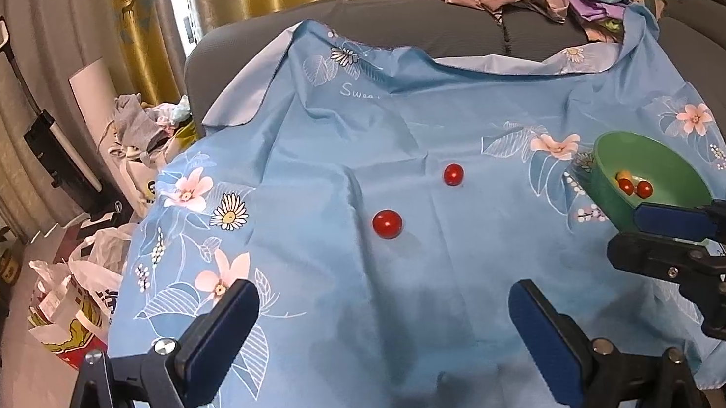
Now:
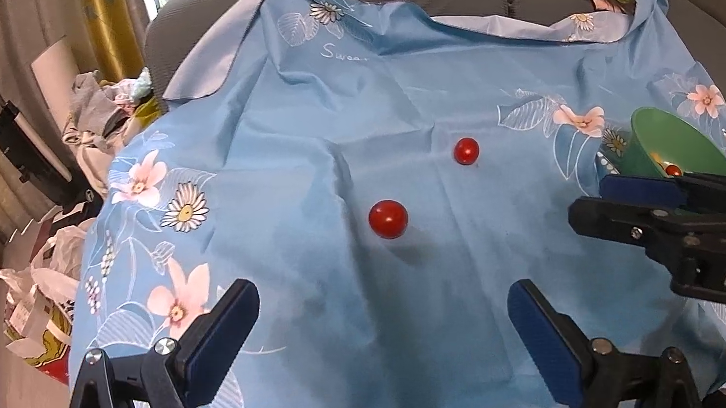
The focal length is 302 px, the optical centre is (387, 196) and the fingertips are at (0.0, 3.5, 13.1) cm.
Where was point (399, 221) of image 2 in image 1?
[395, 225]
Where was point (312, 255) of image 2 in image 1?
[328, 248]
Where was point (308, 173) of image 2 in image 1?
[328, 189]
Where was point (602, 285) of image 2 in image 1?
[561, 280]
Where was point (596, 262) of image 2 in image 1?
[557, 262]
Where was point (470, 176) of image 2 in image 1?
[455, 193]
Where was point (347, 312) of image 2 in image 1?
[352, 287]
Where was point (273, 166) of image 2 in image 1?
[300, 184]
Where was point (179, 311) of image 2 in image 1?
[222, 288]
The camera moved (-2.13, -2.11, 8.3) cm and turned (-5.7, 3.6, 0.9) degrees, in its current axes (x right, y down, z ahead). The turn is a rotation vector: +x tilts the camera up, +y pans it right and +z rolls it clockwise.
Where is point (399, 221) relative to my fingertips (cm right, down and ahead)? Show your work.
Match in image 1: (395, 225)
Lens distortion: small
Corrected for the turn = (395, 225) rotated by (5.7, -3.6, -0.9) degrees = (376, 195)
Disparity in y = 195 - 221 = -26 px
Pixels from centre = 195 - 196 = -1 px
Depth = (focal length × move down - pixels from centre × move ahead) / disparity = (302 × (-2.11) - (-1) × 8.3) / (-26) = (-637.22 - (-8.3)) / (-26) = -628.92 / (-26) = 24.2 cm
Right of the camera = (x - centre x) × depth / focal length = (399 - 387) × 24.2 / 302 = 1.0 cm
Down from the camera = (y - centre y) × depth / focal length = (221 - 196) × 24.2 / 302 = 2.0 cm
Offset = (right, down, depth) - fingertips = (1.0, 2.0, 24.2) - (0.0, 3.5, 13.1) = (1.0, -1.5, 11.1) cm
If I closed now, would that point be between the fingertips? no
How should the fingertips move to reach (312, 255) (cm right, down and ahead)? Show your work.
Match in image 1: (328, 248)
Lens distortion: small
Corrected for the turn = (328, 248) rotated by (5.7, -3.6, -0.9) degrees = (309, 219)
Disparity in y = 219 - 255 = -36 px
Pixels from centre = 219 - 196 = 23 px
Depth = (focal length × move down - pixels from centre × move ahead) / disparity = (302 × (-2.11) - 23 × 8.3) / (-36) = (-637.22 - 190.9) / (-36) = -828.12 / (-36) = 23.0 cm
Right of the camera ≈ -6.0 cm
Down from the camera ≈ 4.7 cm
Offset = (right, down, depth) - fingertips = (-6.0, 4.7, 23.0) - (0.0, 3.5, 13.1) = (-6.0, 1.2, 9.9) cm
If I closed now, would that point be between the fingertips? no
